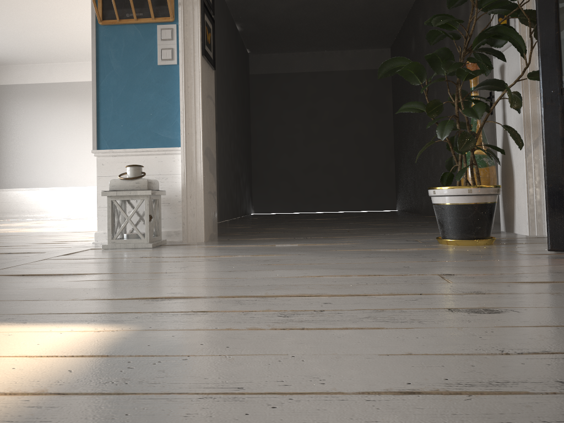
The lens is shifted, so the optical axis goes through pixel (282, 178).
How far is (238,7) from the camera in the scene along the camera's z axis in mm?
6928

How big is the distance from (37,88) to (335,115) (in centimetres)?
575

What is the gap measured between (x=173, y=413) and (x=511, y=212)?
3.01 m

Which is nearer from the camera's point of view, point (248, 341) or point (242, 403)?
point (242, 403)

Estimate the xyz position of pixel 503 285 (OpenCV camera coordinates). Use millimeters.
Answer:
(609, 294, 1342)

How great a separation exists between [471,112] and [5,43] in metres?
8.34

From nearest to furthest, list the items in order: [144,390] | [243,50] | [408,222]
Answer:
[144,390]
[408,222]
[243,50]

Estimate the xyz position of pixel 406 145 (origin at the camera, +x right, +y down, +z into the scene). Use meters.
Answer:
(1.98, -0.53, 7.78)

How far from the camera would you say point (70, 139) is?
9.34 metres

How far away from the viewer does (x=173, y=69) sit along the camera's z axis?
3.10 metres

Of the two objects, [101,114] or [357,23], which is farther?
[357,23]

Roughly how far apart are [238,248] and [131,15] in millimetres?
1686

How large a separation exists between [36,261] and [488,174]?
2.56 meters

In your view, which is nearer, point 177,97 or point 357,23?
point 177,97

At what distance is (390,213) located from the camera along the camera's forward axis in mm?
7441

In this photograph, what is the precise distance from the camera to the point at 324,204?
8.98 m

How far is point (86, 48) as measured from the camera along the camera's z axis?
8583 mm

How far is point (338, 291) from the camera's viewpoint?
1.29m

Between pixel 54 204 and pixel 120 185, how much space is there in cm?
740

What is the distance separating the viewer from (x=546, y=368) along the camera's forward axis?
70 centimetres

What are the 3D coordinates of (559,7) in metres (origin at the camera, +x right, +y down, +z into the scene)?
(1.13, -0.69, 1.99)

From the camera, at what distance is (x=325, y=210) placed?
898 centimetres

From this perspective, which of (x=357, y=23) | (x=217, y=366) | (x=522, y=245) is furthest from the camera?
(x=357, y=23)
